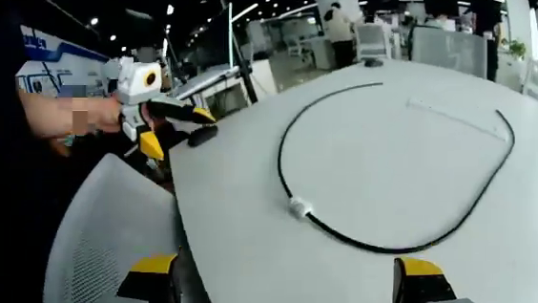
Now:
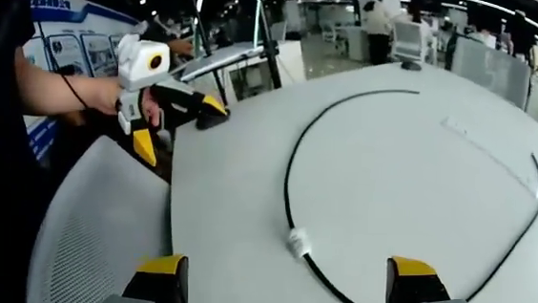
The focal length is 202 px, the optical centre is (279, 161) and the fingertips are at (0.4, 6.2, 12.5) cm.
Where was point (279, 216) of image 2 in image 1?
[279, 195]
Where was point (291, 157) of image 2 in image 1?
[279, 152]
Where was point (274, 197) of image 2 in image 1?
[270, 180]
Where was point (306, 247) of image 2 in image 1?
[307, 207]
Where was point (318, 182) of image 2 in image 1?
[306, 165]
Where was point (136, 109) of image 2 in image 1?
[139, 118]
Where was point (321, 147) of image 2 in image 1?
[304, 141]
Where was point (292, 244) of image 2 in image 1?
[294, 208]
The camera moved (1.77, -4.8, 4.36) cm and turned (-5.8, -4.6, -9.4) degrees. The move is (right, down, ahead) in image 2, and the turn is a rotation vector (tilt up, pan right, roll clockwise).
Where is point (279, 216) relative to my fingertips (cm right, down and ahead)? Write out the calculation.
Match in image 1: (279, 195)
Lens distortion: small
Without the rotation = (279, 195) rotated by (5.8, 4.6, 9.4) degrees = (291, 175)
Parallax in y = 175 - 216 = -41 px
Pixels from centre = 175 - 161 = 14 px
Depth = (focal length * move down - pixels from centre * move ahead) / parallax = (202 * (-4.8) - 14 * 4.36) / (-41) = (-969.6 - 61.04) / (-41) = -1030.64 / (-41) = 25.1 cm
Right of the camera ~ -0.1 cm
Down from the camera ~ 7.0 cm
Offset = (right, down, depth) - fingertips = (-0.1, 7.0, 25.1) - (0.4, 6.2, 12.5) = (-0.5, 0.8, 12.6) cm
Is that point where the fingertips would close? no
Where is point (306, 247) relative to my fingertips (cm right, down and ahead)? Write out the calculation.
Match in image 1: (307, 207)
Lens distortion: too large to triangulate
Depth by eye ~ 20.8 cm
Right of the camera ~ 3.0 cm
Down from the camera ~ 9.4 cm
Offset = (right, down, depth) - fingertips = (3.0, 9.4, 20.8) - (0.4, 6.2, 12.5) = (2.6, 3.2, 8.3) cm
Is that point where the fingertips would close? no
